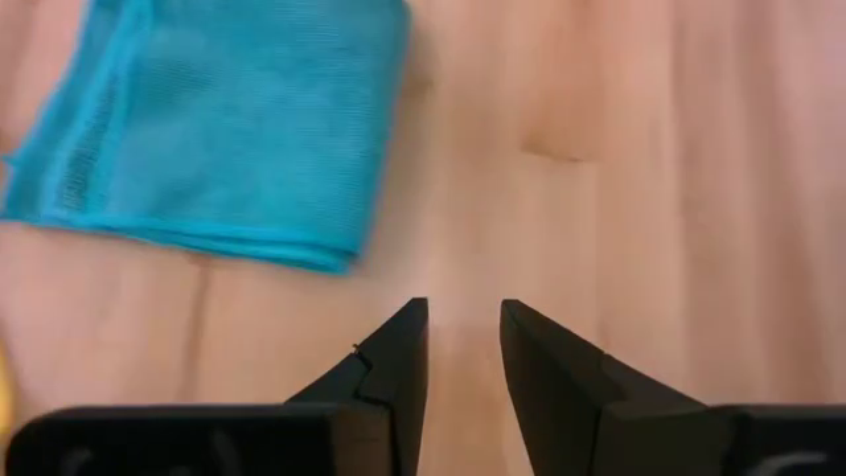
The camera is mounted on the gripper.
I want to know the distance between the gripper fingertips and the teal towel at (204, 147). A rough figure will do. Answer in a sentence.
Right now, the teal towel at (204, 147) is 15 cm from the gripper tips.
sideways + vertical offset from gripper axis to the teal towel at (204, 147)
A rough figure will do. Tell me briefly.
Go 11 cm to the left and 3 cm up.
